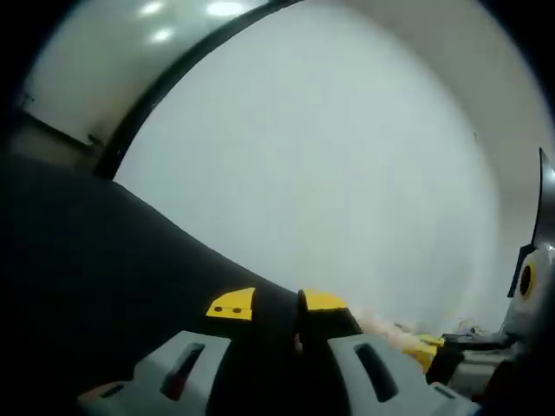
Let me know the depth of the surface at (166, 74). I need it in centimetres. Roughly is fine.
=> The depth is 40 centimetres.
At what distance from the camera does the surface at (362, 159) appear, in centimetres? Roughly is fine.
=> 54 centimetres from the camera.
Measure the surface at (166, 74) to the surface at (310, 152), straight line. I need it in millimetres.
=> Looks like 571 millimetres.
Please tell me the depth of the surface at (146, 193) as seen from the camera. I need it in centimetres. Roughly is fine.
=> The surface at (146, 193) sits about 43 centimetres away.
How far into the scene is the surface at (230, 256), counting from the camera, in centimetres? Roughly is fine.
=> Looks like 47 centimetres.
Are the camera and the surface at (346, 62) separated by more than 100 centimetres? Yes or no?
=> no
